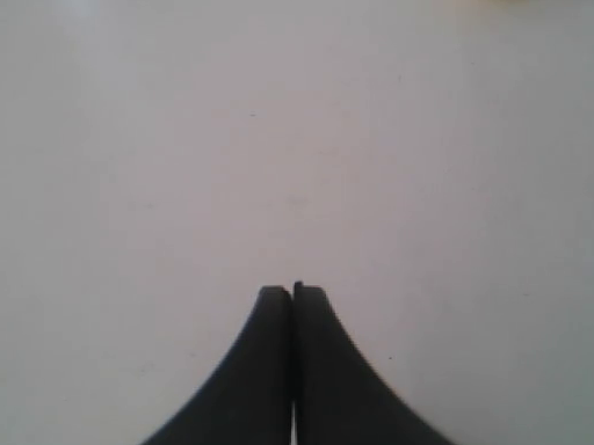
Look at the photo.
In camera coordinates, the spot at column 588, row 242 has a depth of 0.247 m.
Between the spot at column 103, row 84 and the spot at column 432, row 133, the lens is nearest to the spot at column 432, row 133.
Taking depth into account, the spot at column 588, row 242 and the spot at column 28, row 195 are 0.265 m apart.
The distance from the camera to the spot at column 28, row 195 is 0.291 m.
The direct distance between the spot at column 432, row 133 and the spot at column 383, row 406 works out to 0.234 m.
